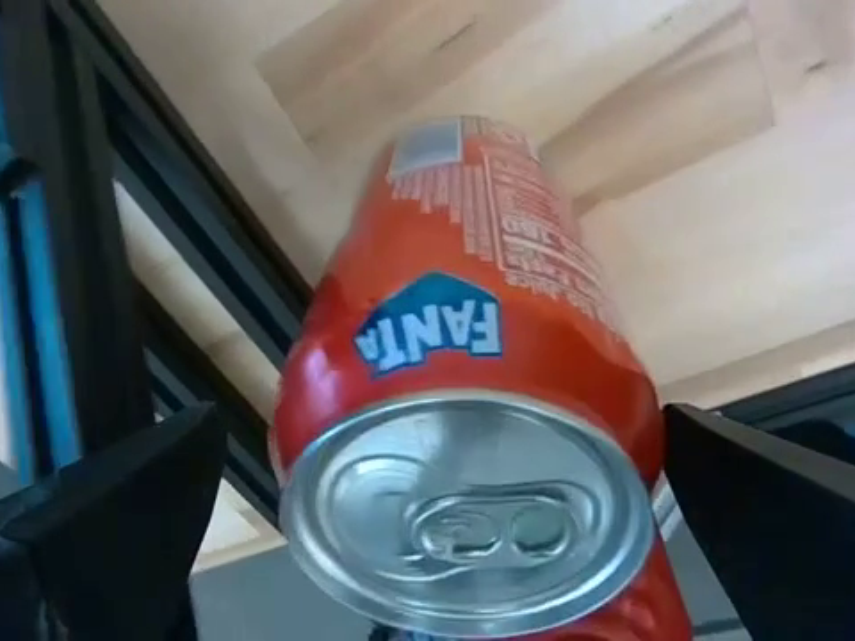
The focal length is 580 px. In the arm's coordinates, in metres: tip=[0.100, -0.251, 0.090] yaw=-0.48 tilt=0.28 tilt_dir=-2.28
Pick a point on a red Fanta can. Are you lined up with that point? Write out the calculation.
Red Fanta can: pixel (469, 410)
Going straight down, the gripper lands at: (446, 426)
Offset right in the image: about 0.002 m
Offset up in the image: about 0.025 m
Image right, in the arm's axes = (cos(yaw), sin(yaw)) = (cos(-0.48), sin(-0.48)) = (0.887, -0.462)
Image up, in the arm's axes = (-sin(yaw), cos(yaw)) = (0.462, 0.887)
Move = offset right * image right + offset up * image up = 0.002 * (0.887, -0.462) + 0.025 * (0.462, 0.887) = (0.013, 0.021) m
Goal = tip + move = (0.100, -0.251) + (0.013, 0.021) = (0.113, -0.230) m
Distance to move = sqrt(0.013^2 + 0.021^2) = 0.025 m
Lined up (within 0.02 m)? 0.025 >= 0.02, so no
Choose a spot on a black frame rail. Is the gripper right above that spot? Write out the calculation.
Black frame rail: pixel (86, 267)
Going straight down, the gripper lands at: (446, 426)
Offset right in the image: about -0.079 m
Offset up in the image: about 0.017 m
Image right, in the arm's axes = (cos(yaw), sin(yaw)) = (cos(-0.48), sin(-0.48)) = (0.887, -0.462)
Image up, in the arm's axes = (-sin(yaw), cos(yaw)) = (0.462, 0.887)
Move = offset right * image right + offset up * image up = -0.079 * (0.887, -0.462) + 0.017 * (0.462, 0.887) = (-0.062, 0.052) m
Goal = tip + move = (0.100, -0.251) + (-0.062, 0.052) = (0.038, -0.199) m
Distance to move = sqrt((-0.062)^2 + 0.052^2) = 0.081 m
Lined up (within 0.02 m)? 0.081 >= 0.02, so no
